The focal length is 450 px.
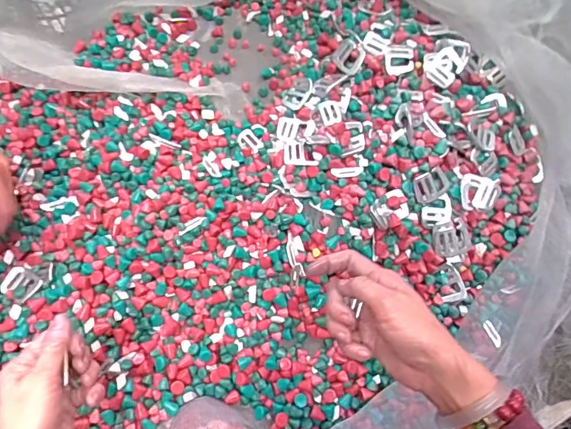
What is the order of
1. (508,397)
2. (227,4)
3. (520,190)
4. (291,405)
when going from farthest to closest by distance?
(227,4) > (520,190) > (291,405) > (508,397)

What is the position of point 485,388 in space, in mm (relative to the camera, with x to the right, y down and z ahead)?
(142, 124, 318)

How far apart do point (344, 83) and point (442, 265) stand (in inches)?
9.98

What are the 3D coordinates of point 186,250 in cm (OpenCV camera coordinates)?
(-11.3, 4.1, 50.8)

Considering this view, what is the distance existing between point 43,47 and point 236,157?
0.955ft

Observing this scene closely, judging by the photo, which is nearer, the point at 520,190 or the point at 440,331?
the point at 440,331

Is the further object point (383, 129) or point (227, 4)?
point (227, 4)

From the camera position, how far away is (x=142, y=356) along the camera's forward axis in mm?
486

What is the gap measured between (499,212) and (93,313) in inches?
18.74

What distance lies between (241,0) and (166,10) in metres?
0.107

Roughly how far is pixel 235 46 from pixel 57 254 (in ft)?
1.166

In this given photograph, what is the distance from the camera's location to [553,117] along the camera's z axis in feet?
1.755

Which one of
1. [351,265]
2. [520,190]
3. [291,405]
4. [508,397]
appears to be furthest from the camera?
[520,190]

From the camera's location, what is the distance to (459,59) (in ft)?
1.764

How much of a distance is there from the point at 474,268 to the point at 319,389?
0.748ft

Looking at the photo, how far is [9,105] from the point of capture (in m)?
0.577

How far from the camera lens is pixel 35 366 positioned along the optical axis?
34.9 cm

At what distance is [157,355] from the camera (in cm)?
48.4

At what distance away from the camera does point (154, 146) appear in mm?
554

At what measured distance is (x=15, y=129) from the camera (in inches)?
21.89

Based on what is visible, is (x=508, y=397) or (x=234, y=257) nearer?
(x=508, y=397)

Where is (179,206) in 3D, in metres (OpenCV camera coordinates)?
(-0.122, -0.010, 0.512)

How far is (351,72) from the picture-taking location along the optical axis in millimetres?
557
